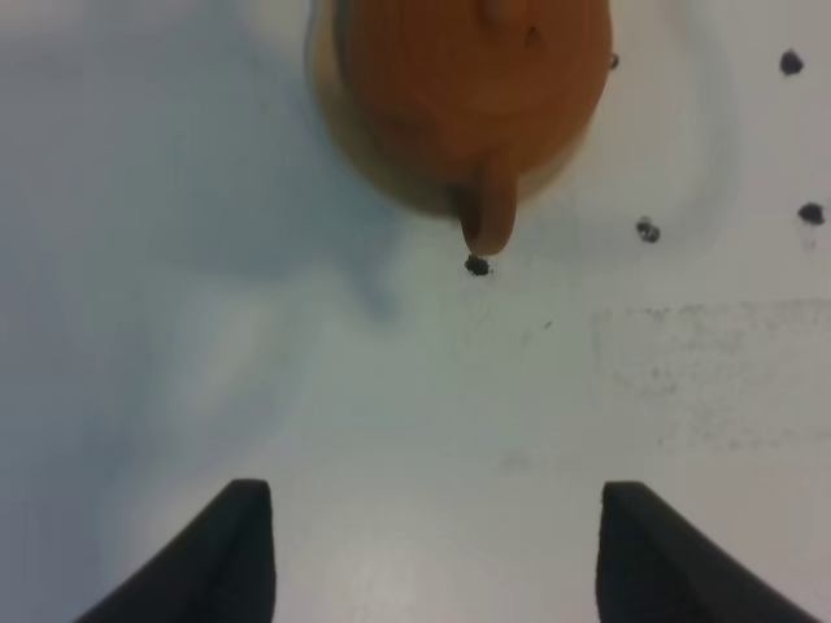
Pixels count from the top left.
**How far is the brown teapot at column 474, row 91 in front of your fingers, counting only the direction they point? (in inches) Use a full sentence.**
The fingertips would come level with the brown teapot at column 474, row 91 after a forward move of 5.4in.

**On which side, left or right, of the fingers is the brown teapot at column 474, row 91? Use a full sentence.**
In the photo, the brown teapot at column 474, row 91 is found to the right of the gripper.

